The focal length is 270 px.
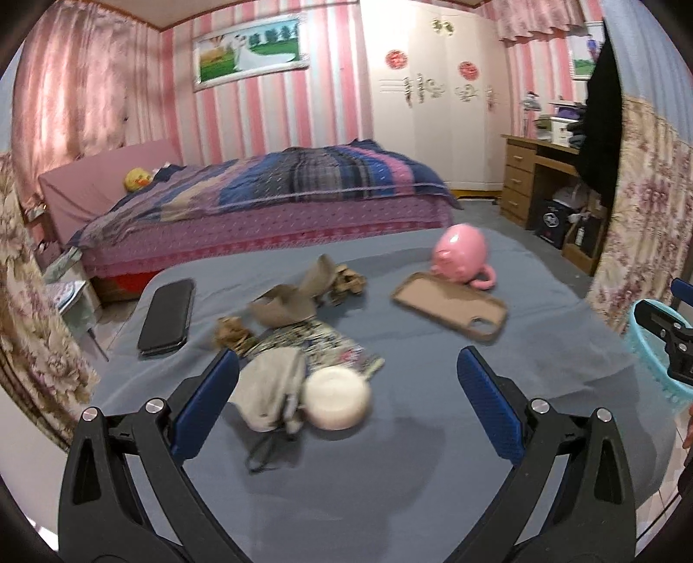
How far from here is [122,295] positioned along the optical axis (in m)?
1.193

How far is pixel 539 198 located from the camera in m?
1.636

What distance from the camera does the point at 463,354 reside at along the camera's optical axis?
10.1 cm

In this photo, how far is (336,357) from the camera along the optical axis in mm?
265

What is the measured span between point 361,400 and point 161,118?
3.537 m

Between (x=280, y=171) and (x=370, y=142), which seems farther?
(x=370, y=142)

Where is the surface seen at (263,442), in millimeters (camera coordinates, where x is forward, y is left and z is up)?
(189, 71, -143)

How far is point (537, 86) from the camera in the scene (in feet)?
5.178

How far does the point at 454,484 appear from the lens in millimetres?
145

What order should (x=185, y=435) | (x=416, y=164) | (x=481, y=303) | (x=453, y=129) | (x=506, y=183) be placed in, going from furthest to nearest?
1. (x=453, y=129)
2. (x=506, y=183)
3. (x=416, y=164)
4. (x=481, y=303)
5. (x=185, y=435)

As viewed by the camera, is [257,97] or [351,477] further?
[257,97]

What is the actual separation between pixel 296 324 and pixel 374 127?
231.8 centimetres

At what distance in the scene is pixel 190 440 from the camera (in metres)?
0.061

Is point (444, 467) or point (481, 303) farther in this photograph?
point (481, 303)

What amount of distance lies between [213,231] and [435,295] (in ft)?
3.377

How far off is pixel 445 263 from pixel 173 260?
1230mm

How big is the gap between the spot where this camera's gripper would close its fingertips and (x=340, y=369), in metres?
0.118

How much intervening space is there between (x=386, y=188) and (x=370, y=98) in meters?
1.554

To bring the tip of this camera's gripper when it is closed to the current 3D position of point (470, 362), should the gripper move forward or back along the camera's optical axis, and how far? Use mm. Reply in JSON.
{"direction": "back", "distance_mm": 36}

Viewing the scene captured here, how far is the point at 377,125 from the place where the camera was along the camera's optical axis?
212.2 centimetres

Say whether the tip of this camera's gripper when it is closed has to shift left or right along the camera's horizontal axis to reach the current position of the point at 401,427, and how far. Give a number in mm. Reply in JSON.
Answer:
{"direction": "right", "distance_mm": 47}

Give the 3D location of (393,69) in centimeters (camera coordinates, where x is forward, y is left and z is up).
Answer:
(185.9, -42.3, 185.3)

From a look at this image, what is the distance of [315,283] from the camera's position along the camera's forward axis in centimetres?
32.2

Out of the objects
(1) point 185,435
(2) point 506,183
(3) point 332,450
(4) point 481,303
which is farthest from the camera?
(2) point 506,183

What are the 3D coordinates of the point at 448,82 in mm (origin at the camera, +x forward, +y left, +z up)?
(1932, -980, 1846)

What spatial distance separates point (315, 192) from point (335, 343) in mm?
876

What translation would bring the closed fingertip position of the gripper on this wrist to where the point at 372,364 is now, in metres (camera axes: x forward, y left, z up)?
(0.127, -0.027, -0.054)
